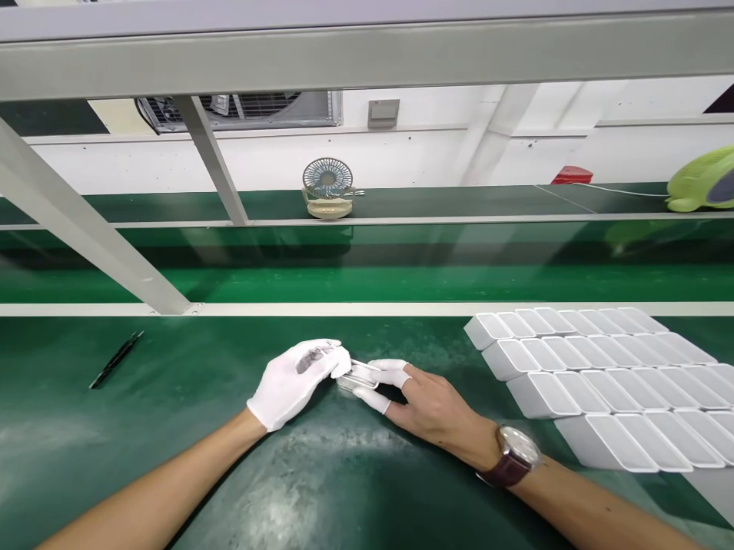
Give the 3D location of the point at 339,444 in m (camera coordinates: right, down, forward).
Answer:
(-0.034, 0.271, 0.287)

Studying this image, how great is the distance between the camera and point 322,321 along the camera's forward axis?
1.453ft

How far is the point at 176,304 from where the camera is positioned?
414 millimetres

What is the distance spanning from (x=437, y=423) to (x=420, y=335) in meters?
0.190

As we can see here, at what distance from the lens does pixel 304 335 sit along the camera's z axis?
1.360 ft

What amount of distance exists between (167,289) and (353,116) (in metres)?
2.034

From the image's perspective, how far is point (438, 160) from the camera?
2.107 m

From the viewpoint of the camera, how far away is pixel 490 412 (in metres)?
0.343

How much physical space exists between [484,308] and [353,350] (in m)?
0.237

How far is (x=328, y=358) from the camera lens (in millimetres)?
299

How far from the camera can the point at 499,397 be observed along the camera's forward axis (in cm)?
36.2

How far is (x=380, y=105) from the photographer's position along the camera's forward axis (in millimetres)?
1656

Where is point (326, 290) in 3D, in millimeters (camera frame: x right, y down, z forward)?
(-89, 43, 515)

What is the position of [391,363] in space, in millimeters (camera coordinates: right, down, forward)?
(29, 146, 306)

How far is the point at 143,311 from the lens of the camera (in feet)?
1.360
